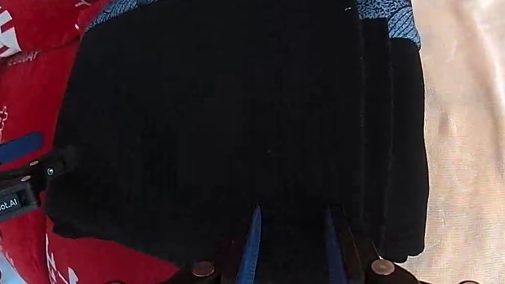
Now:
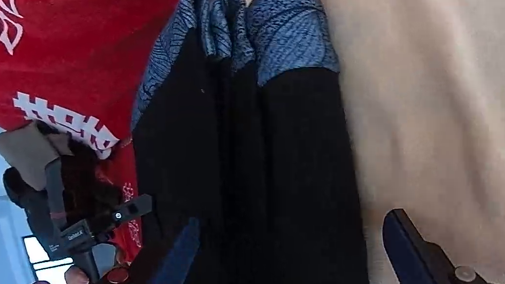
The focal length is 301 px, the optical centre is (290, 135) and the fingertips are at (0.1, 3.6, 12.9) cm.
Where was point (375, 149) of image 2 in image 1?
[429, 121]
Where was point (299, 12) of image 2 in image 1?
[409, 7]
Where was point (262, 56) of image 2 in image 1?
[389, 17]
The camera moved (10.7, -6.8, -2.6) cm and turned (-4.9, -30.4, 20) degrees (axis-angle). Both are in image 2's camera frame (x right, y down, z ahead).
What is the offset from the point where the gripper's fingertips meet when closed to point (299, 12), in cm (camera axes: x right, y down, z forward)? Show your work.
Match in image 1: (409, 7)
Lens distortion: large, but it has little effect on this depth
Without the rotation = (409, 7) rotated by (4.9, 30.4, -20) degrees = (586, -177)
Disparity in x = 586 - 299 = 287 px
Pixels from centre = 586 - 290 = 296 px
Depth = (focal length * move right - pixels from centre * move ahead) / disparity = (301 * 10.7 - 296 * (-2.6)) / 287 = (3220.7 - (-769.6)) / 287 = 3990.3 / 287 = 13.9 cm
Right of the camera ~ 0.5 cm
Down from the camera ~ -6.0 cm
Offset = (right, down, depth) - fingertips = (0.5, -6.0, 13.9) - (0.1, 3.6, 12.9) = (0.4, -9.6, 1.0) cm
Is that point where the fingertips would close? no
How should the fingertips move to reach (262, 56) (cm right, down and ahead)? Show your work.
Match in image 1: (389, 17)
Lens distortion: large, but it has little effect on this depth
Without the rotation = (389, 17) rotated by (4.9, 30.4, -20) degrees = (553, -140)
Disparity in x = 553 - 262 = 291 px
Pixels from centre = 553 - 290 = 263 px
Depth = (focal length * move right - pixels from centre * move ahead) / disparity = (301 * 10.7 - 263 * (-2.6)) / 291 = (3220.7 - (-683.8)) / 291 = 3904.5 / 291 = 13.4 cm
Right of the camera = (x - centre x) * depth / focal length = (262 - 290) * 13.4 / 301 = -1.2 cm
Down from the camera = (y - centre y) * depth / focal length = (56 - 135) * 13.4 / 301 = -3.5 cm
Offset = (right, down, depth) - fingertips = (-1.2, -3.5, 13.4) - (0.1, 3.6, 12.9) = (-1.3, -7.1, 0.5) cm
Is that point where the fingertips would close? no
